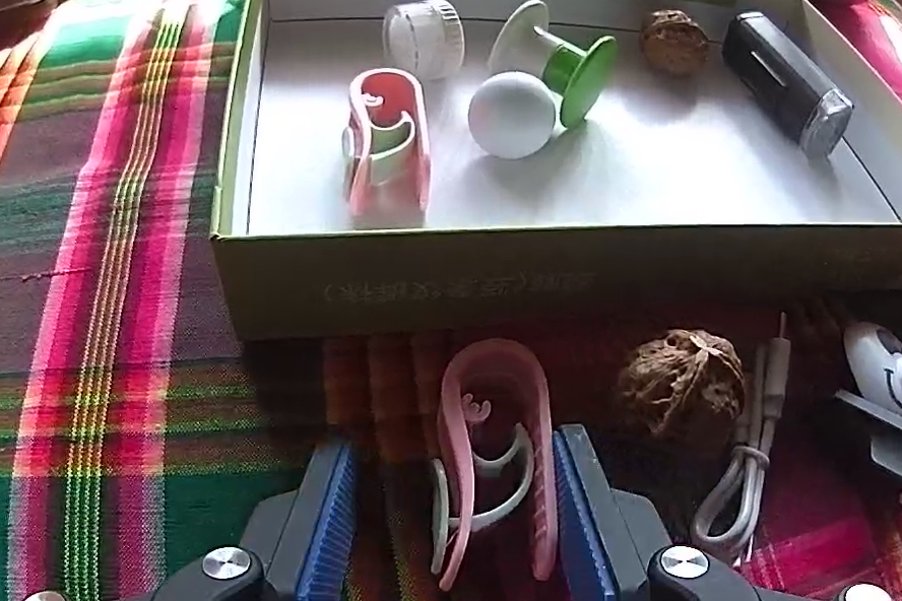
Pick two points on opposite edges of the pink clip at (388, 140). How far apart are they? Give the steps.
Real size ≈ 2.2 cm
Edges: (344, 143), (428, 139)
Apparent size = sqrt((428 - 344)^2 + (143 - 139)^2) = 84 px
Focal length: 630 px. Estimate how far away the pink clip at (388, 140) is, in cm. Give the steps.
Depth = focal length * real size / apparent size = 630 * 2.2 / 84 = 16.5 cm
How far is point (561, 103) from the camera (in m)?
0.184
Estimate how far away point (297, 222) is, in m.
0.162
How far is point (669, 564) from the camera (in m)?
0.076
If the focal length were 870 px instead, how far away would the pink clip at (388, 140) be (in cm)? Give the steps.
Depth = focal length * real size / apparent size = 870 * 2.2 / 84 = 22.8 cm
